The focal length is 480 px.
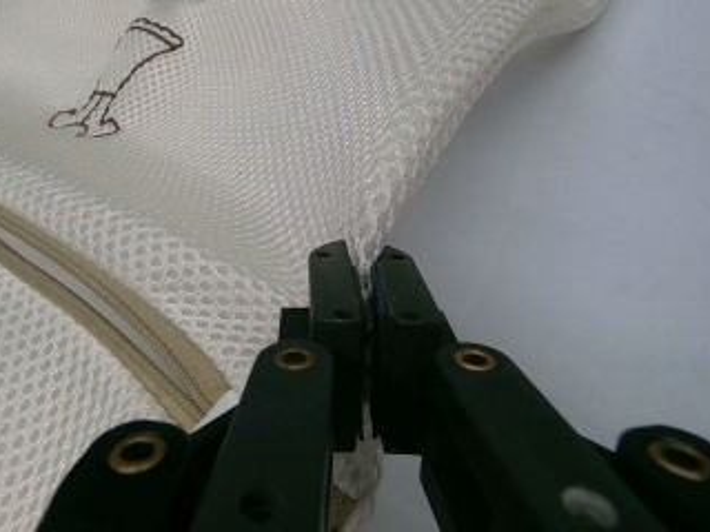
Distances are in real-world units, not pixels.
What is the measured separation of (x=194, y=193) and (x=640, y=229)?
0.156 metres

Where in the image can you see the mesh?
(289, 142)

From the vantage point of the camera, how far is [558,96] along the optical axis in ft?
0.671

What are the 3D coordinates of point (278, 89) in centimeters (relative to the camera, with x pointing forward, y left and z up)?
(19.3, 3.1, 7.2)

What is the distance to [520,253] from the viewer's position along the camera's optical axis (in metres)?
0.167

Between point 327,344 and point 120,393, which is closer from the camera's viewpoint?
point 327,344

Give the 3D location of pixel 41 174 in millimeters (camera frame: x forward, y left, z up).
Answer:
(174, 120, 35)

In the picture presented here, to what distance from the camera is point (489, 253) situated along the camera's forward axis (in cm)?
16.8

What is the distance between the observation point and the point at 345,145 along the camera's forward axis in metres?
0.171

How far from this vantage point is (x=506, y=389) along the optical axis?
0.212 feet

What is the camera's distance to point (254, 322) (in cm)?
11.1

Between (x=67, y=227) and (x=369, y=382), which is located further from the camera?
(x=67, y=227)

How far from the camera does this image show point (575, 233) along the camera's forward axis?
6.65 inches

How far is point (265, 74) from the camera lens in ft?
0.649

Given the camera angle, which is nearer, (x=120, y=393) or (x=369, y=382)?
(x=369, y=382)

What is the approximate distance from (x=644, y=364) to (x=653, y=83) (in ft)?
0.406

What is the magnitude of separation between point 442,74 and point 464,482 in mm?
108

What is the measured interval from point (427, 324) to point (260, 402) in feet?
0.094
